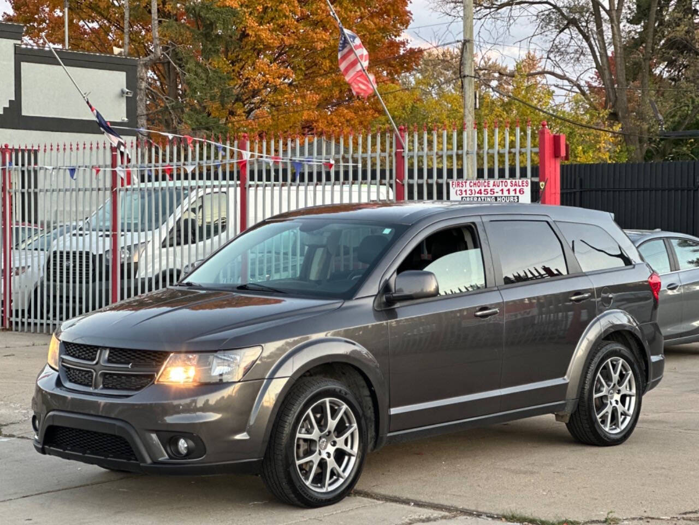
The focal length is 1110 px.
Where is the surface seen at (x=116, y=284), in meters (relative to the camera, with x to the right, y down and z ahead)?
(-3.00, 0.28, 14.27)

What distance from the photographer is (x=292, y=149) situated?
14539 millimetres

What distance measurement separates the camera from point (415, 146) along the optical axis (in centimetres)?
1234

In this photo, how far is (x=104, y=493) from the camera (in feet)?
21.5

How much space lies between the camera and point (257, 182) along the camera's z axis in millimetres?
13320

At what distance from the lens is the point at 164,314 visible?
246 inches

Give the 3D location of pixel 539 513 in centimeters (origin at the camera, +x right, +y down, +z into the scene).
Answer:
(103, 136, 602)

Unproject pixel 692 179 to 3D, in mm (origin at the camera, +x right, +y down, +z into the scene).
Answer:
(5999, -1458, 19406)

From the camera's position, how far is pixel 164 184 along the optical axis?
46.1ft

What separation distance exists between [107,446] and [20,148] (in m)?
10.5

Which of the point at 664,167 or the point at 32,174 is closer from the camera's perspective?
the point at 32,174

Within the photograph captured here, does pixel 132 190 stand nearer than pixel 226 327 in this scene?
No

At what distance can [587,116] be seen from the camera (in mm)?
38250

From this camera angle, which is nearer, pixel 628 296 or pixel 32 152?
pixel 628 296

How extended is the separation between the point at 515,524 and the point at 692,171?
48.6 ft

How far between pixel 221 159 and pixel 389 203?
634cm

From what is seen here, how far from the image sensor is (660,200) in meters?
19.8

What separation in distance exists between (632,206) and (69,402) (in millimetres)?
15640

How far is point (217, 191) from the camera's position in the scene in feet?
44.7

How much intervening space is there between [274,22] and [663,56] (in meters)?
14.5

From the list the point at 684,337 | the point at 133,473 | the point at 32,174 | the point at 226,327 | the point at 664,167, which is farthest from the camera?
the point at 664,167

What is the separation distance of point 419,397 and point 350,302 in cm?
75

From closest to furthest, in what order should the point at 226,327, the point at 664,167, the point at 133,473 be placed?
1. the point at 226,327
2. the point at 133,473
3. the point at 664,167
